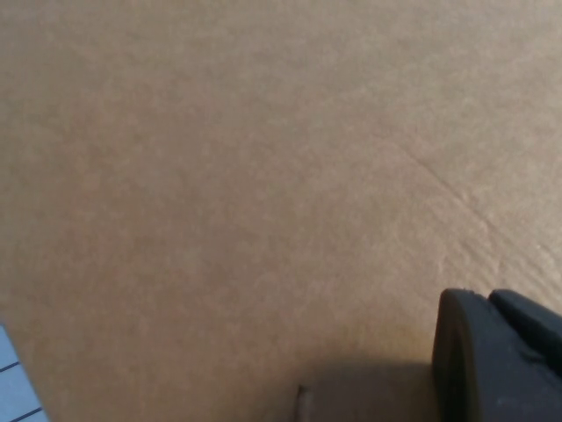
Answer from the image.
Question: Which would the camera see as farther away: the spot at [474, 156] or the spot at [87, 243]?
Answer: The spot at [474, 156]

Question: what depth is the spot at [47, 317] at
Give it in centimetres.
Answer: 11.8 centimetres

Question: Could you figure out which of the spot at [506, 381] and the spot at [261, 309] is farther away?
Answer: The spot at [261, 309]

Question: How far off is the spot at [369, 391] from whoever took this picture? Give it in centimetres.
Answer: 11.7 centimetres

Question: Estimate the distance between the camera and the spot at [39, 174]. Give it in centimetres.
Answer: 14.0 centimetres

